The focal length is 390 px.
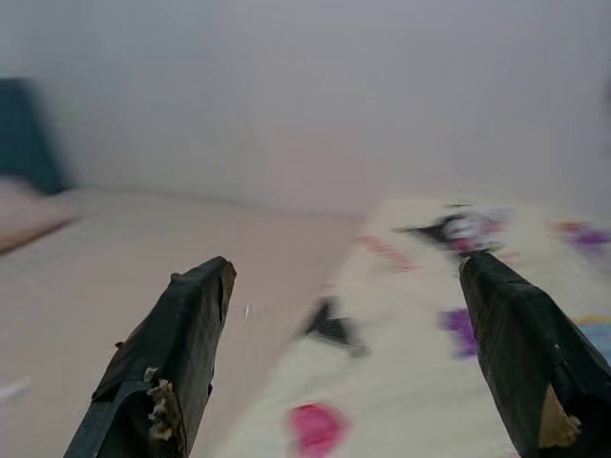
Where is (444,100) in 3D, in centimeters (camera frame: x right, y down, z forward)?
(31.5, -28.3, 88.1)

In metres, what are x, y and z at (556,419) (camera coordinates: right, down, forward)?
(0.042, 0.032, 0.064)

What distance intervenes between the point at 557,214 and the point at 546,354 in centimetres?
94.9

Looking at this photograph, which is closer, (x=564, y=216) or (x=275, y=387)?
(x=275, y=387)

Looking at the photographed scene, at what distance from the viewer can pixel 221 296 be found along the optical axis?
9.8cm

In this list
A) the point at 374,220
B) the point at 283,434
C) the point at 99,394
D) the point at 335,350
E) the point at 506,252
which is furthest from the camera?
the point at 374,220

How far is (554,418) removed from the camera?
0.065m

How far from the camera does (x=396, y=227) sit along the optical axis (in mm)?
897

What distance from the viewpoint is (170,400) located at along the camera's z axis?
0.214 ft

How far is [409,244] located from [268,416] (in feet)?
1.600

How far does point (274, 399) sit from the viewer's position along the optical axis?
50.9cm

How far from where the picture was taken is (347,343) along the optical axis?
59.1 cm

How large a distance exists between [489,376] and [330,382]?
0.476 meters

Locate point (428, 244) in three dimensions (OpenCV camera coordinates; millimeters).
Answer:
(264, 43, 840)

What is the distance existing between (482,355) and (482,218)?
0.863m

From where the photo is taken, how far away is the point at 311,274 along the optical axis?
86.8 cm

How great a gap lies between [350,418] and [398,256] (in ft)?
1.311

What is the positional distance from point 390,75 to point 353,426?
0.744m

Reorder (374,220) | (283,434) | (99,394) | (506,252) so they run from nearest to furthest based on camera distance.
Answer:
(99,394)
(283,434)
(506,252)
(374,220)

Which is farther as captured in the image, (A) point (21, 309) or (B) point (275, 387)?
(A) point (21, 309)

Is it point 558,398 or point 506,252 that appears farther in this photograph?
point 506,252

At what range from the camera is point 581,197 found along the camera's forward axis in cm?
85.5

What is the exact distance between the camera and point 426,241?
0.849 metres
